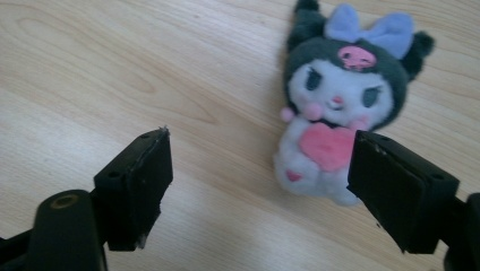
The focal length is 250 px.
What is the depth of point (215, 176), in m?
0.174
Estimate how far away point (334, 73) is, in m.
0.133
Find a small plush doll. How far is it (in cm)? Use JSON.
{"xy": [352, 66], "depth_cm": 13.3}
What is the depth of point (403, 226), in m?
0.071
